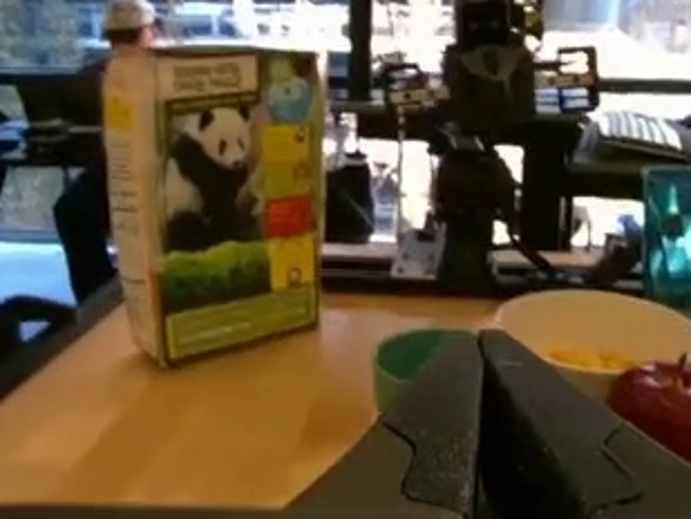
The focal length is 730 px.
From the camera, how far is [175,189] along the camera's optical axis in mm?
609

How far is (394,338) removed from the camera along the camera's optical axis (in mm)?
446

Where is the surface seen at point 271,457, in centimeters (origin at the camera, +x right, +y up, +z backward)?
(-5.0, -13.6, -50.9)

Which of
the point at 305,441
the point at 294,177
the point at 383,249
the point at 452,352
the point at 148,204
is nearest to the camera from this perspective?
the point at 452,352

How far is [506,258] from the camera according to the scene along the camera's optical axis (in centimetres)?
85.2

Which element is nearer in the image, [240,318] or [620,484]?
[620,484]

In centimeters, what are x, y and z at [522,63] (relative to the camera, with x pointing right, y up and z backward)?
(14.4, 16.0, -57.4)

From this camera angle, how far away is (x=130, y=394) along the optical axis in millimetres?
598

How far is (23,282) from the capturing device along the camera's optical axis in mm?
3554

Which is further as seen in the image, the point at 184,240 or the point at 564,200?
the point at 564,200

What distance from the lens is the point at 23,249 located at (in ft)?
13.205

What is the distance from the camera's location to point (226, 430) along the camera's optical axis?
0.546 m

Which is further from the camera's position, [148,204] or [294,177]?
[294,177]

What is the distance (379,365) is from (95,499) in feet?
0.654

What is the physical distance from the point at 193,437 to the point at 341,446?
107mm

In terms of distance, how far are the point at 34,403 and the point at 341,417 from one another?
0.241 m

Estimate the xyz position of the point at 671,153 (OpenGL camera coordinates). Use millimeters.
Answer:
(548, 178, -1165)

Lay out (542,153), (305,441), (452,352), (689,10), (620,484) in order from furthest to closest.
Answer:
(689,10) → (542,153) → (305,441) → (452,352) → (620,484)

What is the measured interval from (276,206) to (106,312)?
22.4cm

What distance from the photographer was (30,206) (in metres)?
3.907

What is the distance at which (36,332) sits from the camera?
686mm

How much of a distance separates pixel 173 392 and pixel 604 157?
2.867 ft

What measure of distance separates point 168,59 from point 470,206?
34.3 cm
